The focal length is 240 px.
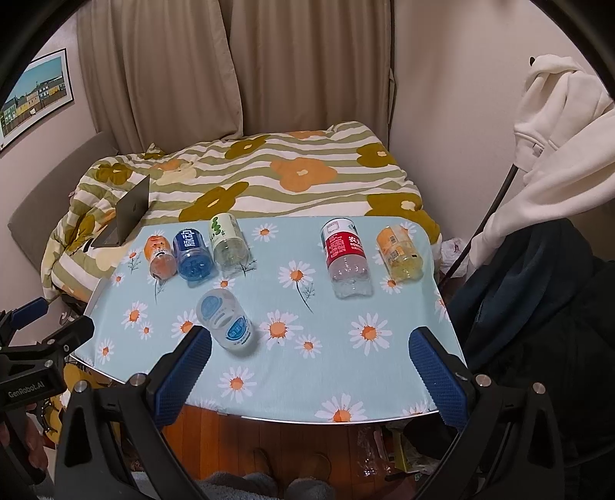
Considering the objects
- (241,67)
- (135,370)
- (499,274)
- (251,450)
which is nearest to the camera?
(499,274)

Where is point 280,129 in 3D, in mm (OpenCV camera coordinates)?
(-193, -913, 1438)

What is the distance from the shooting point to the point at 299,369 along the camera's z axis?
300 millimetres

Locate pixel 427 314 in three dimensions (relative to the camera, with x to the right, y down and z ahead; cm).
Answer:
(18.7, 8.1, 33.1)

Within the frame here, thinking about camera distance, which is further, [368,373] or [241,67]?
[241,67]

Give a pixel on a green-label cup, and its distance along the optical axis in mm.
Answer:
(229, 244), 392 mm

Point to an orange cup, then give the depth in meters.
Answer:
(160, 256), 0.379 meters

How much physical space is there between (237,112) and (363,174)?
2.954ft

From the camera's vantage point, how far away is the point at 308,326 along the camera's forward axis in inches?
13.59

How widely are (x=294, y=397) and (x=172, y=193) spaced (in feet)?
3.546

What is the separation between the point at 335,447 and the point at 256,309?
817 millimetres

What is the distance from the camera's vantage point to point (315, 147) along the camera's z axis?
3.838 ft

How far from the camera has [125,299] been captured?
38.1 cm

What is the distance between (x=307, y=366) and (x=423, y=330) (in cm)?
23.8

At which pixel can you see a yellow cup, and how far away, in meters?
(400, 250), 0.361 meters

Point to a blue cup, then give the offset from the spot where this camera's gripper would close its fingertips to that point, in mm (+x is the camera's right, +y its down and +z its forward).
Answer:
[192, 254], offset (-199, -49, 243)

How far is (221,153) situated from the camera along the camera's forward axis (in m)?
1.224

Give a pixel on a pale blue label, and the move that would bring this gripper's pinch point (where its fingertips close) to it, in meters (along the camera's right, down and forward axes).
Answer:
(211, 306), offset (-0.125, 0.021, 0.152)

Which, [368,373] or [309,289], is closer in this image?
[368,373]

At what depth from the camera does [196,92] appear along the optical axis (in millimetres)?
1126

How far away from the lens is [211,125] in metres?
1.310

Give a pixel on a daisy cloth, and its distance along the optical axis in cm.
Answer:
[346, 385], 28.2 cm

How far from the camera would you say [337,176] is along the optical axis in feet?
3.118
